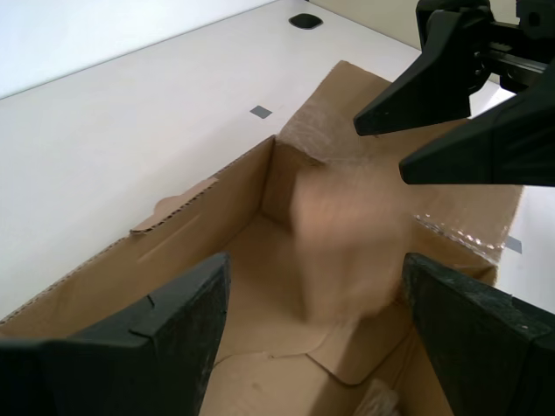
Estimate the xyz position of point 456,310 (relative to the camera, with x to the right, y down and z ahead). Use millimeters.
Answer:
(40, 23, 76)

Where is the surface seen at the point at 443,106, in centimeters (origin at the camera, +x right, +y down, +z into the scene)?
(9.2, -5.7, 18.9)

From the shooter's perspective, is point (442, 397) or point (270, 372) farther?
point (270, 372)

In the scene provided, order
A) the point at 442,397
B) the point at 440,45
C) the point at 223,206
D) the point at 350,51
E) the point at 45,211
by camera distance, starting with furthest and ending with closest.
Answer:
the point at 350,51 > the point at 45,211 > the point at 223,206 > the point at 442,397 > the point at 440,45

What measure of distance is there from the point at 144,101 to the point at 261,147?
278 millimetres

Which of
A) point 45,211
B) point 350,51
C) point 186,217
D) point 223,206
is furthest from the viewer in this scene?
point 350,51

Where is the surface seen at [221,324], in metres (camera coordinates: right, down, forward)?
(-0.016, 0.033, 0.096)

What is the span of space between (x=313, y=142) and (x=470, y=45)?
0.129 meters

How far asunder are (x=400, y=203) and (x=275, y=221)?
0.471 ft

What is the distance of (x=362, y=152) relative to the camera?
10.43 inches

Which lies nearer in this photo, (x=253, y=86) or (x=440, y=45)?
(x=440, y=45)

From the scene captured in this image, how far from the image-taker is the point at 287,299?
308mm

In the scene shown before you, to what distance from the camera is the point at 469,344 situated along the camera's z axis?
0.072 m

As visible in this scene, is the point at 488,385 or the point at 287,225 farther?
the point at 287,225

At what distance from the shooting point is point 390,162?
25.9 cm

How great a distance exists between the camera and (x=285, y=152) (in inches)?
11.51

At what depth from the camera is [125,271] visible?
0.219m

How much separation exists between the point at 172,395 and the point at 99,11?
1.909 feet

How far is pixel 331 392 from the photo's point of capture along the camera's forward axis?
0.262 metres

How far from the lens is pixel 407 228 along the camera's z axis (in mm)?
265

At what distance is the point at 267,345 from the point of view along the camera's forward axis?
0.278m

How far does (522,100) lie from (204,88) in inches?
18.97

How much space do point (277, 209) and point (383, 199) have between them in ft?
0.394
